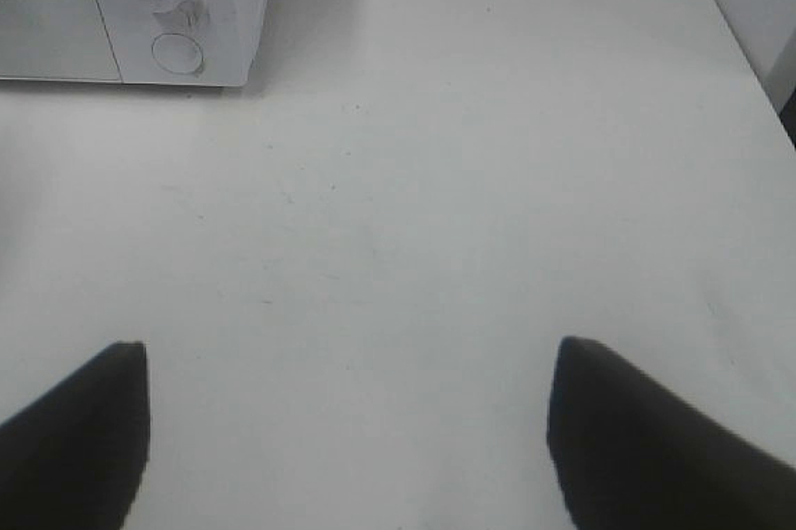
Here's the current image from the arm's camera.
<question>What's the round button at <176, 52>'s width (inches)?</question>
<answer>1.4</answer>
